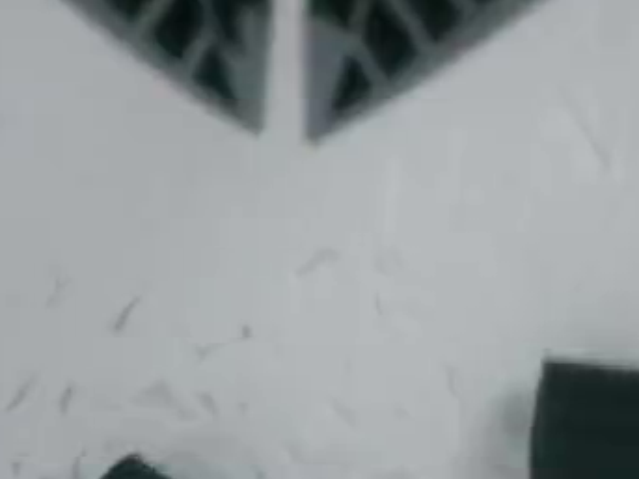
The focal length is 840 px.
camera range to point column 103, row 246 - 23.9 cm
point column 92, row 429 depth (from camera) - 24.1 cm
point column 574, row 323 distance from lens - 23.3 cm
direct distance point column 574, row 323–point column 67, row 312 - 14.2 cm
